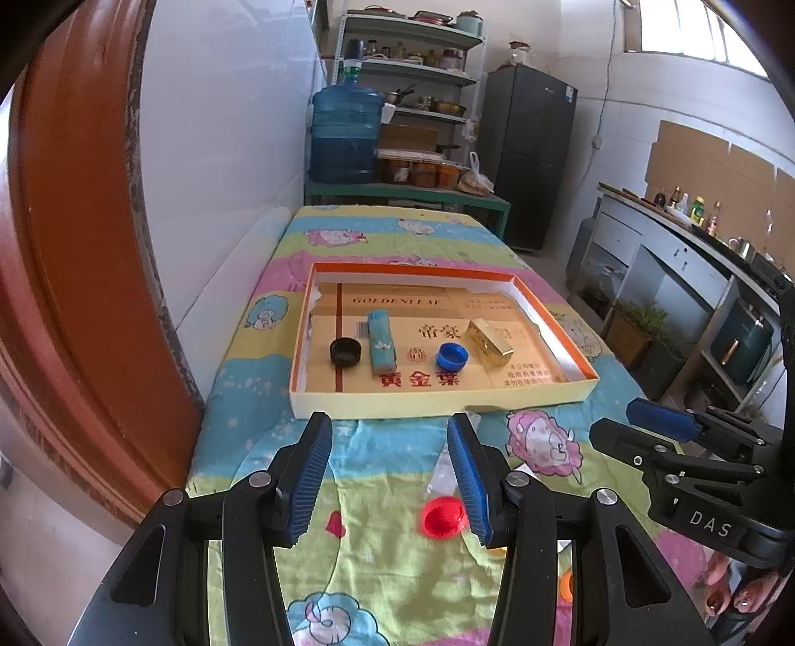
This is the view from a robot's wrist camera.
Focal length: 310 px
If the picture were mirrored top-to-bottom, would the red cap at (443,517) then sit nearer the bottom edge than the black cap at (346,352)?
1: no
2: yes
1
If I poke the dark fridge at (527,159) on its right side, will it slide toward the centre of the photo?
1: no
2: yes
2
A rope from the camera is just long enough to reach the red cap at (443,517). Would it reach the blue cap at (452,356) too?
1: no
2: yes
1
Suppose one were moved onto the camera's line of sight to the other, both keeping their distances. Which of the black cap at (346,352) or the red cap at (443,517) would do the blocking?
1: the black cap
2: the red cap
2
